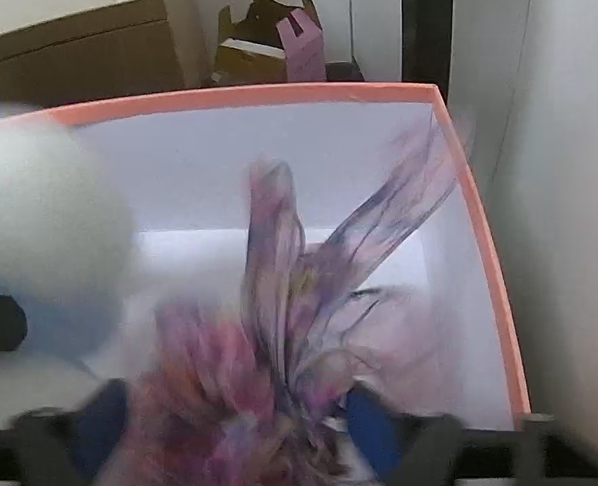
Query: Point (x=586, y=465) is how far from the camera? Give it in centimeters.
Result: ~7.4 centimeters
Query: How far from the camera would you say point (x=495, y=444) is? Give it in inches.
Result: ~3.1 inches
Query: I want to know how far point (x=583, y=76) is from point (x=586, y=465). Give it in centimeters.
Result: ~29.6 centimeters
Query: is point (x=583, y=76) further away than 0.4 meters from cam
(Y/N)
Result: N
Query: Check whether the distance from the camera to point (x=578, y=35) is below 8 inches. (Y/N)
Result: N
